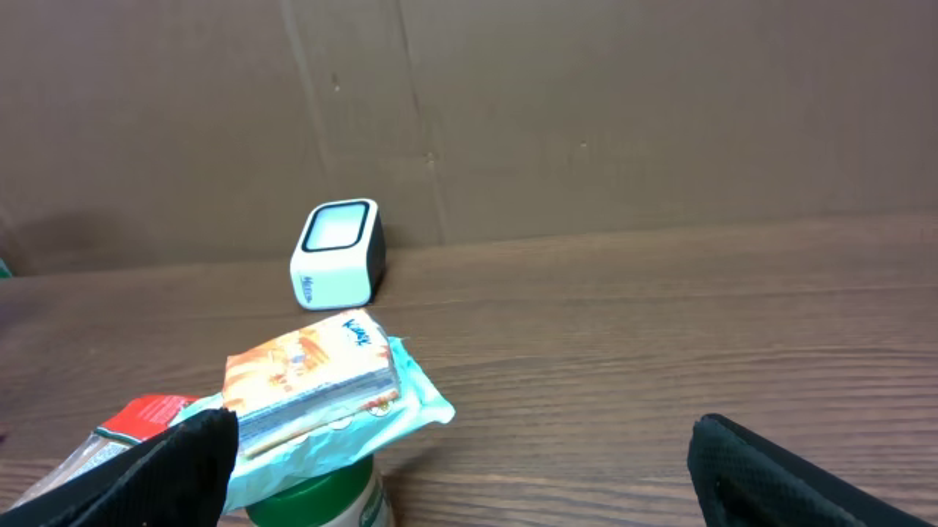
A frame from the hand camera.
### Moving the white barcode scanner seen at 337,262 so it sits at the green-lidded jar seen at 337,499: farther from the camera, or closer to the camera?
closer

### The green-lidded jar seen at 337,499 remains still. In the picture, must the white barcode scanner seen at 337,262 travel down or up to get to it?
down

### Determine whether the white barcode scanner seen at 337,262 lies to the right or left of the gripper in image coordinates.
left

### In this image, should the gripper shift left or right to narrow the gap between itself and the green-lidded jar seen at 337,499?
left

